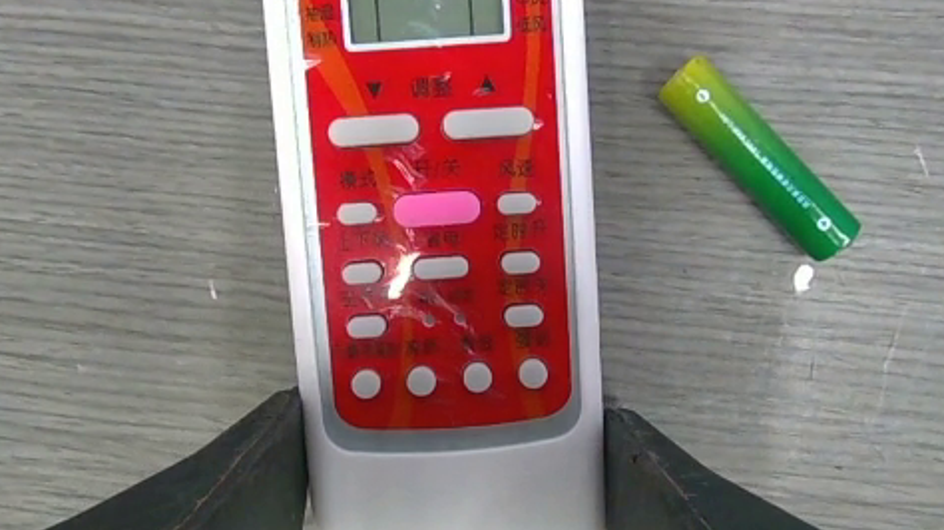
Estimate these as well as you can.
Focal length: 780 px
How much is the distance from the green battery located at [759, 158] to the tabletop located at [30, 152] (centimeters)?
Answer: Roughly 13.8 cm.
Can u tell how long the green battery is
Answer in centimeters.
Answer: Roughly 4.3 cm.
